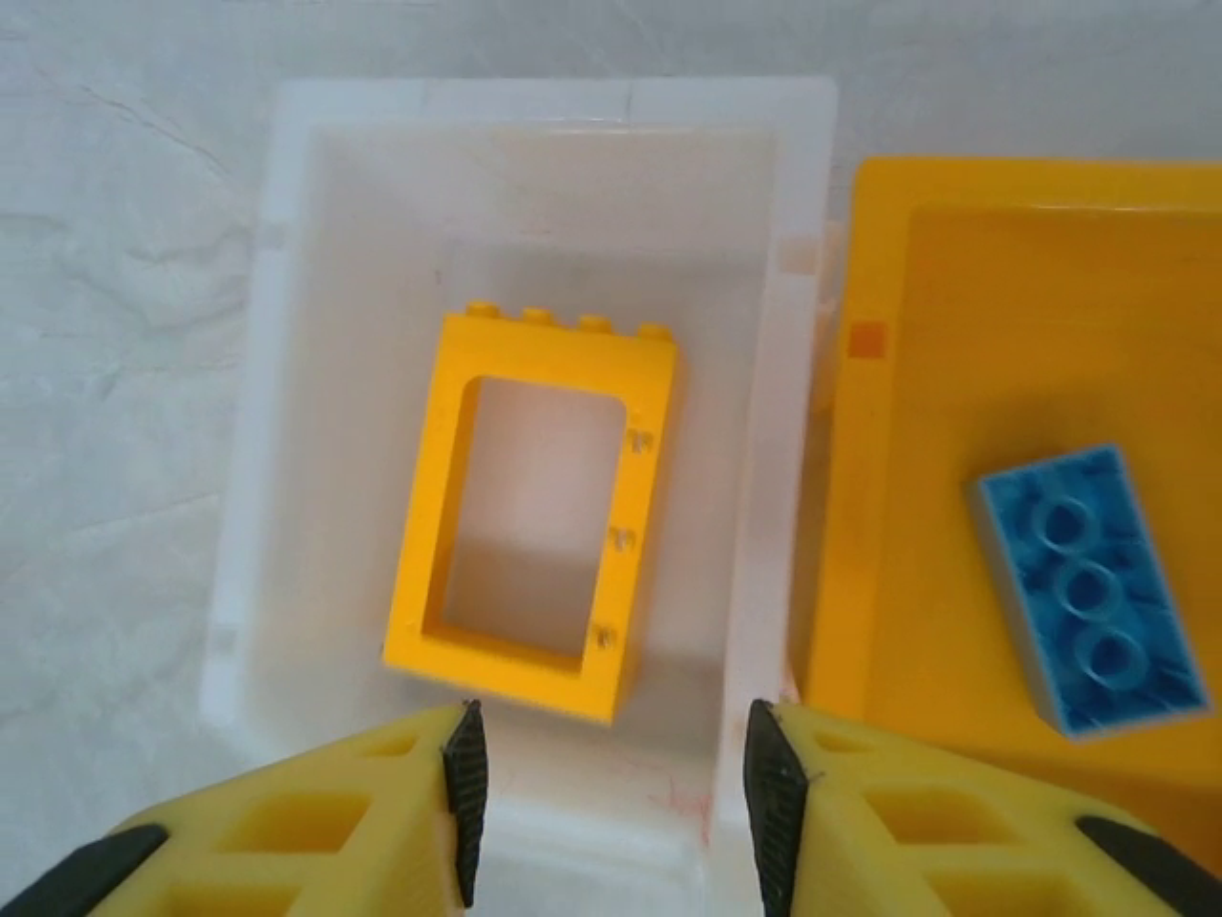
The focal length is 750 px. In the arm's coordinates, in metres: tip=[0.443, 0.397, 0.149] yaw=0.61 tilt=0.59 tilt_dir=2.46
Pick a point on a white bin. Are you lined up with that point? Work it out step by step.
White bin: at (634, 201)
Spot straight below the gripper: (691, 629)
Offset right in the picture ≈ -0.007 m
Offset up in the picture ≈ 0.106 m
Picture right, in the arm's axes = (cos(yaw), sin(yaw)) = (cos(0.61), sin(0.61)) = (0.820, 0.573)
Picture up, in the arm's axes = (-sin(yaw), cos(yaw)) = (-0.573, 0.820)
Move = offset right × picture right + offset up × picture up = -0.007 × (0.820, 0.573) + 0.106 × (-0.573, 0.820) = (-0.066, 0.083) m
Target = tip + move = (0.443, 0.397) + (-0.066, 0.083) = (0.377, 0.480) m
Length of the move = √((-0.066)² + 0.083²) = 0.106 m
Lined up (within 0.02 m)? 0.106 ≥ 0.02, so no
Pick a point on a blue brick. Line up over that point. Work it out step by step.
Blue brick: at (1100, 640)
Spot straight below the gripper: (691, 629)
Offset right in the picture ≈ 0.098 m
Offset up in the picture ≈ -0.001 m
Picture right, in the arm's axes = (cos(yaw), sin(yaw)) = (cos(0.61), sin(0.61)) = (0.820, 0.573)
Picture up, in the arm's axes = (-sin(yaw), cos(yaw)) = (-0.573, 0.820)
Move = offset right × picture right + offset up × picture up = 0.098 × (0.820, 0.573) + (-0.001) × (-0.573, 0.820) = (0.081, 0.055) m
Target = tip + move = (0.443, 0.397) + (0.081, 0.055) = (0.524, 0.452) m
Length of the move = √(0.081² + 0.055²) = 0.098 m
Already lined up (within 0.02 m)? 0.098 ≥ 0.02, so no
